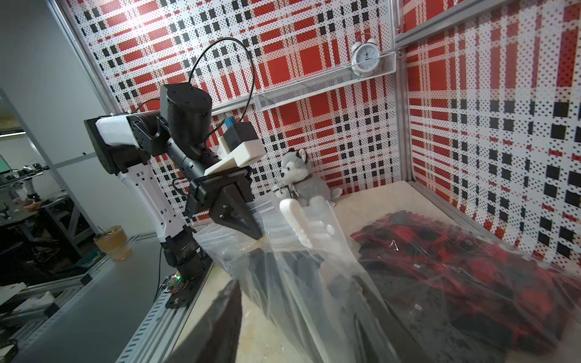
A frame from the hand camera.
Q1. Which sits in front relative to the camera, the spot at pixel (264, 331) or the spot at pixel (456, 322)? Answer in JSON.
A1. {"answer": "spot at pixel (456, 322)"}

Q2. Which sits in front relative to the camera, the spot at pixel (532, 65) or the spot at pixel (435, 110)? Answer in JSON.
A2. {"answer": "spot at pixel (532, 65)"}

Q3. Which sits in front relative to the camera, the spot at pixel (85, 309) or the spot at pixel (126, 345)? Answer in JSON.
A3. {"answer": "spot at pixel (126, 345)"}

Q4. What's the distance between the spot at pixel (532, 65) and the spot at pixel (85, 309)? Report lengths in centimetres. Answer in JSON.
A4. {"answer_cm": 120.7}

